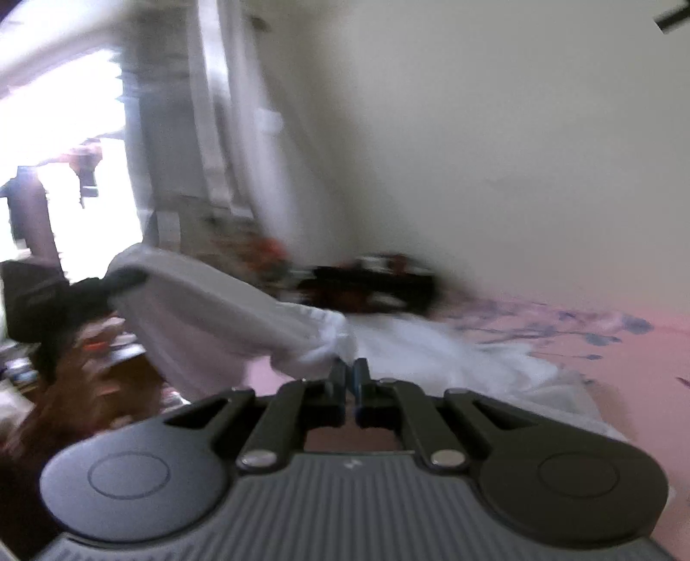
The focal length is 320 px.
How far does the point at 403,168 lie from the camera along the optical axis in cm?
63.7

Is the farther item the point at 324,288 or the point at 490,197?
the point at 324,288

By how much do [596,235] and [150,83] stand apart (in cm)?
209.1

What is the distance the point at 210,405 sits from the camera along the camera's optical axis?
73 millimetres

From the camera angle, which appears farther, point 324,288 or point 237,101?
point 237,101

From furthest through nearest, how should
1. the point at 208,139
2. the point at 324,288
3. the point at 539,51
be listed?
the point at 208,139 > the point at 324,288 > the point at 539,51

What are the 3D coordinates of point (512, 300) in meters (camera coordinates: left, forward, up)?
(-0.276, 0.502, -0.018)

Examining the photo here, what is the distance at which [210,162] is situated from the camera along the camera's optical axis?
128.7 centimetres

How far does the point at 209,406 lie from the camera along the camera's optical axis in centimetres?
7.3

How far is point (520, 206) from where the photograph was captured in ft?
1.405

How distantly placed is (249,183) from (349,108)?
0.569m

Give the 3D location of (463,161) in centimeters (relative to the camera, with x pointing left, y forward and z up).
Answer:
(-19.2, 49.4, 21.9)

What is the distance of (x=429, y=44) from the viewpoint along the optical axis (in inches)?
17.00

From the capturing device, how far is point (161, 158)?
1.414 m

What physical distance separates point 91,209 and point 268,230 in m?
1.303

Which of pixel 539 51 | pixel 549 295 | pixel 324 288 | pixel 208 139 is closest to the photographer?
pixel 539 51

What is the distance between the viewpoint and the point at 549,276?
0.419 metres

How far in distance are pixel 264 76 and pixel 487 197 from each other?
0.779m

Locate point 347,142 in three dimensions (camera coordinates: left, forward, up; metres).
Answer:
(0.007, 0.785, 0.389)

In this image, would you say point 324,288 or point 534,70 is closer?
point 534,70

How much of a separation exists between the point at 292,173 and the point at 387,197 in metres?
0.317

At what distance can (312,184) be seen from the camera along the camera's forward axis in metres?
0.900

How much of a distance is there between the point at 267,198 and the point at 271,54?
1.635 ft
